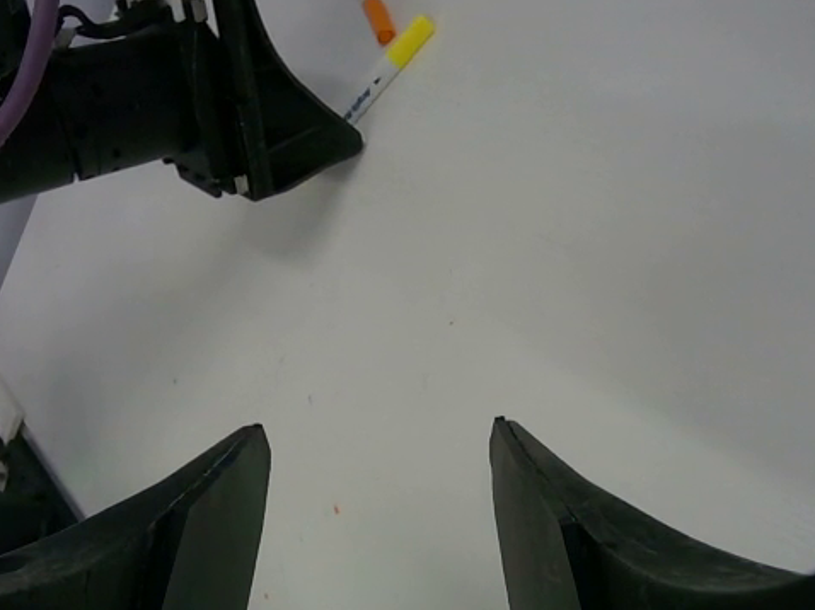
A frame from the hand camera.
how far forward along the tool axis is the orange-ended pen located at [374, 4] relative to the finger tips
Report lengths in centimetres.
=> 33.5 centimetres
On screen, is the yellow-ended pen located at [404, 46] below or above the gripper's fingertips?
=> above
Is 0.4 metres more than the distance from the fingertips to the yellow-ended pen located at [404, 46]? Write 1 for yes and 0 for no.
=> 1
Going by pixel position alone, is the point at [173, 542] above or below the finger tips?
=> below
